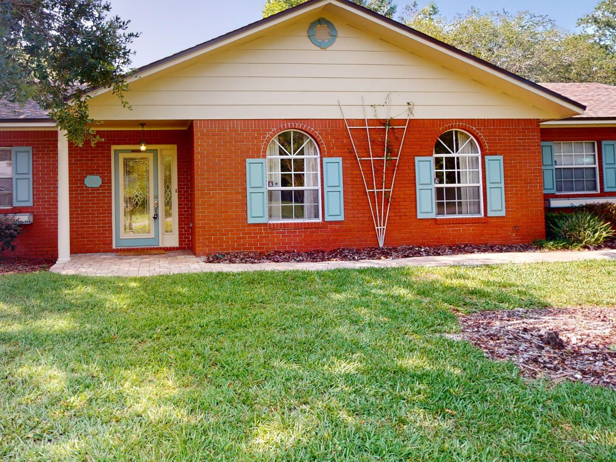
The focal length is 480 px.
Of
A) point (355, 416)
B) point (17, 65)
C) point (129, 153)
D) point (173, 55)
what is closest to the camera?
point (355, 416)

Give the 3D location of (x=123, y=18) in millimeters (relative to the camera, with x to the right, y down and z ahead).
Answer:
(-2982, -3414, 6952)

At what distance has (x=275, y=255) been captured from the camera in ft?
29.5

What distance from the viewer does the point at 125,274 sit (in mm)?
7167

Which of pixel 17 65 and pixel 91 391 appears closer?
pixel 91 391

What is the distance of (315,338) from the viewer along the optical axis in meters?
4.58

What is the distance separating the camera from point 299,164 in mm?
9567

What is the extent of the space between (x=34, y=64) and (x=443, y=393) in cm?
663

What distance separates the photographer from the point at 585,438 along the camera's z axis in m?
3.15

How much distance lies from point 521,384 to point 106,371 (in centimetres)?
302

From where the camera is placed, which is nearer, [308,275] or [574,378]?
[574,378]

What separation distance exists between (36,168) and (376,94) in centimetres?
709

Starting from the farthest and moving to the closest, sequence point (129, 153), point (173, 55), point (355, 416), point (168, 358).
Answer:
point (129, 153) → point (173, 55) → point (168, 358) → point (355, 416)

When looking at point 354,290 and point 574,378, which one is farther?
point 354,290

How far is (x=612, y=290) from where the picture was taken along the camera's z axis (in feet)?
22.5

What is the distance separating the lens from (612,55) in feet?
116

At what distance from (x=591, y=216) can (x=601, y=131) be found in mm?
2741

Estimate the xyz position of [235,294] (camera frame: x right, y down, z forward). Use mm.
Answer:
(-977, 776, 6048)

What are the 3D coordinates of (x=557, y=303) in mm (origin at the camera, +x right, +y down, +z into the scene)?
(2687, 766, 6171)

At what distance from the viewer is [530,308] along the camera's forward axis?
595 centimetres

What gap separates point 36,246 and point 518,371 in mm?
8736

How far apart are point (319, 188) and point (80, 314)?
5.59m

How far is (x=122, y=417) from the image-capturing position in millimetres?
2926
